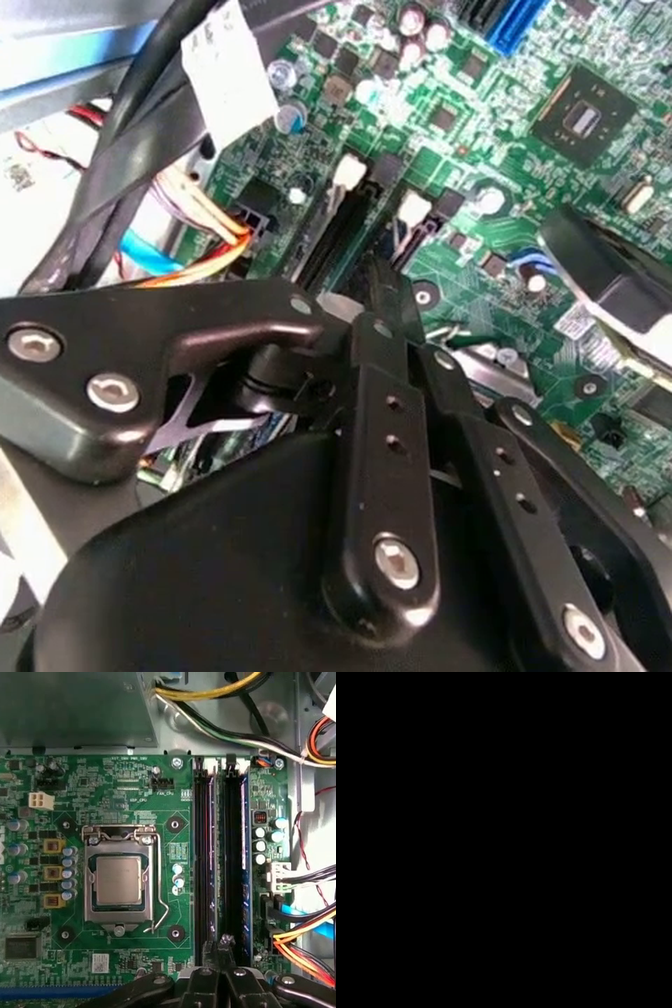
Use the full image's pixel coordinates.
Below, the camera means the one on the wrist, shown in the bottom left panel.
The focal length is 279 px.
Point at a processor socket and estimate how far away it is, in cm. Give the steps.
Position in the image: (117, 880)
Opposite edges: (117, 856), (117, 905)
Apparent size = 905 - 856 = 49 px
Physical size: about 3.3 cm
Distance from the camera = focal length * physical size / apparent size = 279 * 3.3 / 49 = 18.8 cm
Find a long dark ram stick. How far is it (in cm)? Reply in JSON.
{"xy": [237, 846], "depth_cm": 18.6}
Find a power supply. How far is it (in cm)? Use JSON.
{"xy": [62, 703], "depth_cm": 14.4}
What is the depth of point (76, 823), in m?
0.19
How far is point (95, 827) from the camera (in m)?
0.19
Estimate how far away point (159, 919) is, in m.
0.19
